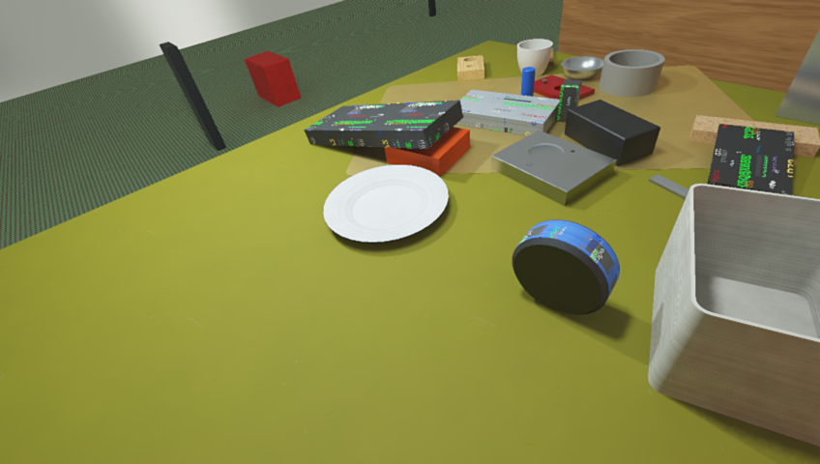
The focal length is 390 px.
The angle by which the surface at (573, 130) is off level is 90 degrees.
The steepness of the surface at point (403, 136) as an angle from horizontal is 90 degrees.
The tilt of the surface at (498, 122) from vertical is 1 degree.
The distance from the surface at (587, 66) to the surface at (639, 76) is 143 mm.
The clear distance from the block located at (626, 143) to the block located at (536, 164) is 17 mm.
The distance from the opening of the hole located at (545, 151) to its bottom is 3 mm.
